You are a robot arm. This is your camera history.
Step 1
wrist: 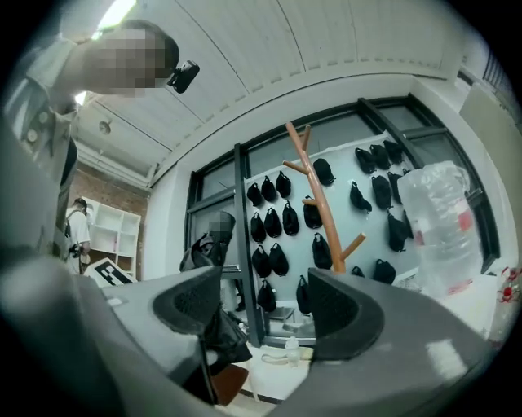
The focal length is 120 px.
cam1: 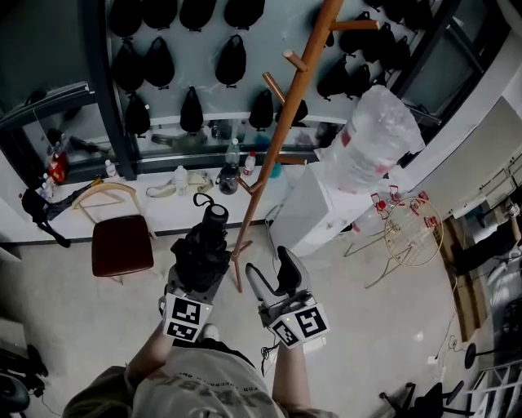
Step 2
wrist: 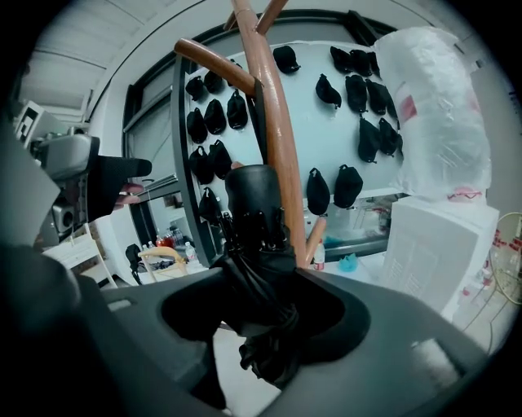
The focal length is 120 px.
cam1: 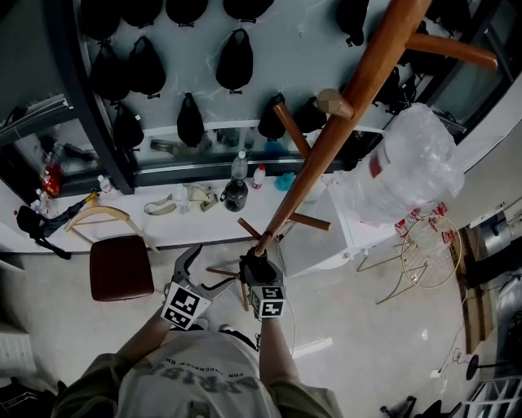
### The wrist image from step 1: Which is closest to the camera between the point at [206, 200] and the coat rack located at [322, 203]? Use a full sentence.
Between the point at [206, 200] and the coat rack located at [322, 203], the one that comes first in depth is the coat rack located at [322, 203].

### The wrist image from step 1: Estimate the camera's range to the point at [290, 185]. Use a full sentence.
The camera's distance to the point at [290, 185] comes out to 106.4 cm.

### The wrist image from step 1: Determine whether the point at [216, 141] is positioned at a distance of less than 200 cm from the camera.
Yes

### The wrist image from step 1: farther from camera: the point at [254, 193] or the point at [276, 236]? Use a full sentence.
Comparing the point at [254, 193] with the point at [276, 236], the object at greater depth is the point at [254, 193].

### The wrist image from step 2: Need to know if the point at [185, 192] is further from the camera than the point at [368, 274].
Yes

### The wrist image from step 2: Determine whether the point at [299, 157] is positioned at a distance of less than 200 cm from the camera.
Yes

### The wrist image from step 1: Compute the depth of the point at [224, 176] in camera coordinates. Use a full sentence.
The camera's distance to the point at [224, 176] comes out to 167.9 cm.

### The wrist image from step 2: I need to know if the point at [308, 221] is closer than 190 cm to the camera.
Yes

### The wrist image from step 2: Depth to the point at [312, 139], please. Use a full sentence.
The scene depth at the point at [312, 139] is 63.6 cm.

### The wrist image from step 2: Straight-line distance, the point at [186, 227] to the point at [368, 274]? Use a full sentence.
The 3D distance between the point at [186, 227] and the point at [368, 274] comes to 164.7 cm.

